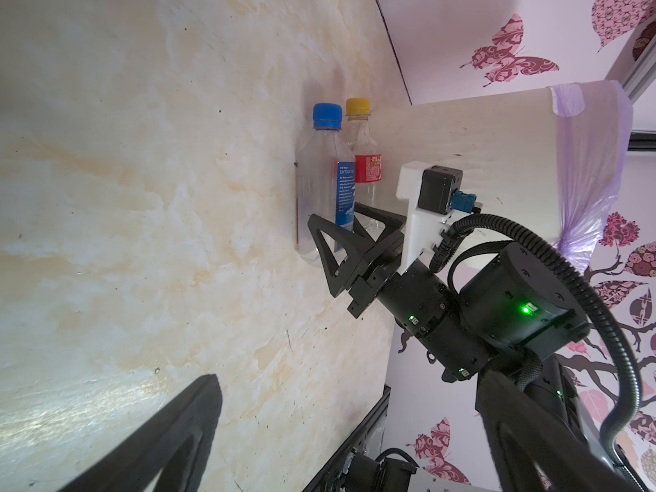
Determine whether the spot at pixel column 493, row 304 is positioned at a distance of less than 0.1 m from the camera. No
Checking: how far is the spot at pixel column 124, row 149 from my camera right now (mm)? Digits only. 164
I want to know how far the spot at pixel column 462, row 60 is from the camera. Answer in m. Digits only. 0.548
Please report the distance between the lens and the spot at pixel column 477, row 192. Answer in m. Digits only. 0.313
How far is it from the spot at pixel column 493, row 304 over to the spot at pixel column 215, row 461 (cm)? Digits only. 27.2
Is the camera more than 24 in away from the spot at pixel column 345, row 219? No
